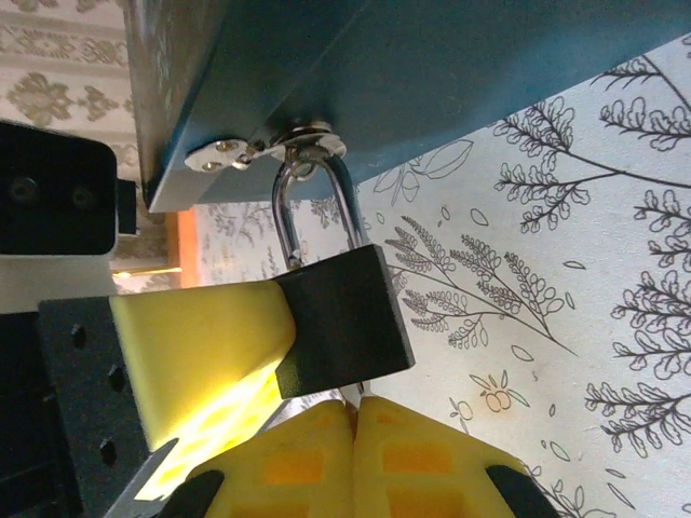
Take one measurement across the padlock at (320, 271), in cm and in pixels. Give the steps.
Actual size ≈ 5.5 cm
Opposite edges: (290, 149), (349, 384)
Apparent size = √((349 − 290)² + (384 − 149)²) = 242 px
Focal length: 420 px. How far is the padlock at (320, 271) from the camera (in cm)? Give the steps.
Distance from the camera = focal length × actual size / apparent size = 420 × 5.5 / 242 = 9.5 cm
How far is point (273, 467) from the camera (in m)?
0.070
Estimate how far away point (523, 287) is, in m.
0.104
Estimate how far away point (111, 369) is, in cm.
7.9
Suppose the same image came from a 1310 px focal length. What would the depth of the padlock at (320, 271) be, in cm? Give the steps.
Distance from the camera = focal length × actual size / apparent size = 1310 × 5.5 / 242 = 29.8 cm
